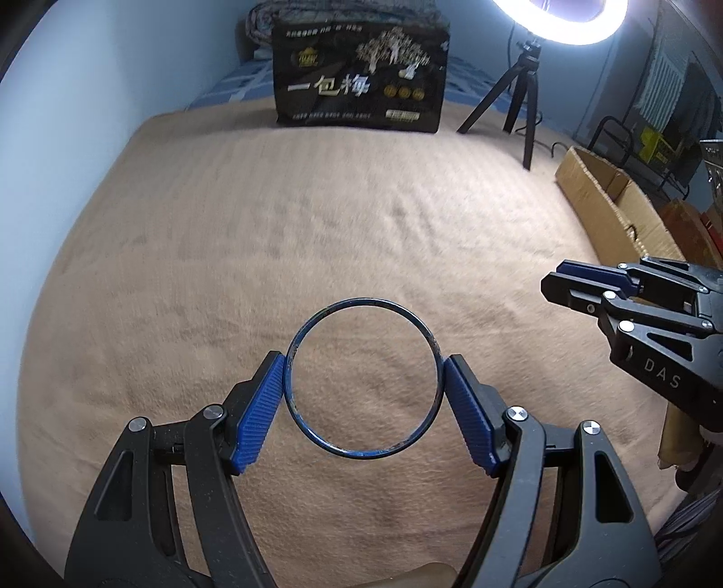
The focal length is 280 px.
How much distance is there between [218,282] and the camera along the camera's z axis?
19.2cm

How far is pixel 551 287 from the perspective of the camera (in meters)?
0.139

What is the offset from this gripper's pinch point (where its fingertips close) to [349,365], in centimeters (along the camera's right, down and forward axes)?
(-0.8, 1.5, 3.7)

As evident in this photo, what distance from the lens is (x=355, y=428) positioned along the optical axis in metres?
0.147

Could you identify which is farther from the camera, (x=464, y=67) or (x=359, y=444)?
(x=464, y=67)

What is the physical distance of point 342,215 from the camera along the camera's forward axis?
240mm

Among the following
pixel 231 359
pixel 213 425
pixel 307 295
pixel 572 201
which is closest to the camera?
pixel 213 425

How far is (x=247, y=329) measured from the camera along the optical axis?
0.572 feet

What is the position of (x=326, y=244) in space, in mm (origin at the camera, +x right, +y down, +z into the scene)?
(-28, -33, 221)

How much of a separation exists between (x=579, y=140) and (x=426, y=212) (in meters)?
2.153

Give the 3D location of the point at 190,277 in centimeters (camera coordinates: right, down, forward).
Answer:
(-13.6, -0.6, 19.2)

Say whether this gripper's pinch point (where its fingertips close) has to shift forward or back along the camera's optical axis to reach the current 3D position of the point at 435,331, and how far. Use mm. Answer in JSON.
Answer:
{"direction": "forward", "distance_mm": 52}

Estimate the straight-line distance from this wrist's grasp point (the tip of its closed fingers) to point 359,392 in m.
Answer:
0.041

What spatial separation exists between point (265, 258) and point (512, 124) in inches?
19.07

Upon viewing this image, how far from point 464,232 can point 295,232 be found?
15.0 centimetres

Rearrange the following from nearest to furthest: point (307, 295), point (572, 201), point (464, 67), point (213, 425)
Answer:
point (213, 425) < point (307, 295) < point (572, 201) < point (464, 67)

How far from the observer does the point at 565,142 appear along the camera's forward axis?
46.5 centimetres

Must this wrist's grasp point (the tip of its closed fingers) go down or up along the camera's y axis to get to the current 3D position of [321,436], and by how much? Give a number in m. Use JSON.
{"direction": "down", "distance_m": 0.052}

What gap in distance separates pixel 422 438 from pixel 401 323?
0.252ft

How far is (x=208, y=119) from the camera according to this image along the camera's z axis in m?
0.355

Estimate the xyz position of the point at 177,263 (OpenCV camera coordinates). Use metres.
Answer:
(-0.156, -0.018, 0.198)

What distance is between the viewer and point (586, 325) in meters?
0.191

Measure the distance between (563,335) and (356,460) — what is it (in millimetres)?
186

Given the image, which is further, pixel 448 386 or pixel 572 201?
pixel 572 201

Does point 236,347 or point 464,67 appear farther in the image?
point 464,67

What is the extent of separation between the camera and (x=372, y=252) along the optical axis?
0.219 metres

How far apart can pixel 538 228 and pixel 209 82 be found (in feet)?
2.867
